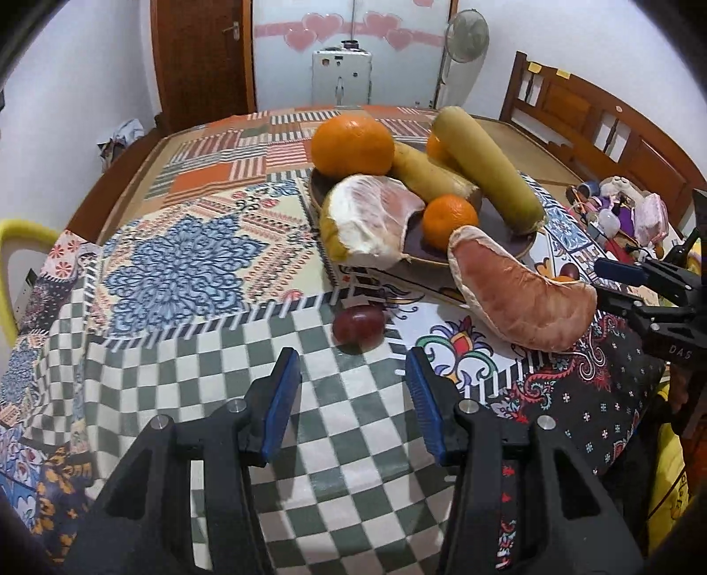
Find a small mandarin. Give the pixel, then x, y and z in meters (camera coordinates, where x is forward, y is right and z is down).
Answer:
(449, 221), at (0.153, 0.057, -0.038)

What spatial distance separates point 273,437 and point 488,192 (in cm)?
19.5

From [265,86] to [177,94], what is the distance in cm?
102.8

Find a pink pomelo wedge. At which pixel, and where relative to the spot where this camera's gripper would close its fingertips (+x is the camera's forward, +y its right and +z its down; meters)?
[522, 297], offset (-0.007, 0.088, -0.029)

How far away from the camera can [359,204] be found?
145 millimetres

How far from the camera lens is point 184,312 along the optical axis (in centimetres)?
14.9

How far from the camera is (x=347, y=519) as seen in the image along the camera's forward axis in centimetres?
8.4

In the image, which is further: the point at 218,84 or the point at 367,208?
the point at 218,84

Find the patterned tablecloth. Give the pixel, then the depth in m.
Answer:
(177, 274), 0.169 m

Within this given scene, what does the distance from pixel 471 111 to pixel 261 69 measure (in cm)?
154.8

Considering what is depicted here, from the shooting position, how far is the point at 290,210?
8.61 inches

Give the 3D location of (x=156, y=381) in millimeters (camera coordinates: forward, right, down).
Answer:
(117, -112, 55)

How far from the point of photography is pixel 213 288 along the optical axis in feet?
0.534

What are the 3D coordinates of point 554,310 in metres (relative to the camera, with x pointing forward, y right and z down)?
(0.119, 0.109, 0.014)

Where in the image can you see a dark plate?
(508, 248)

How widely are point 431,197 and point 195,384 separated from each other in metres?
0.200

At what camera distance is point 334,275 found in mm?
174

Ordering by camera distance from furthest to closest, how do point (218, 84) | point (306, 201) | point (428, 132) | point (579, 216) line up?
1. point (218, 84)
2. point (428, 132)
3. point (579, 216)
4. point (306, 201)

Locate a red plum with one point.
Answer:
[359,326]

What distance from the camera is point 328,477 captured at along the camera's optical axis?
0.097 m

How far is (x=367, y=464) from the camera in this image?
0.101 m

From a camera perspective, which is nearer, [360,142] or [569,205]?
[360,142]
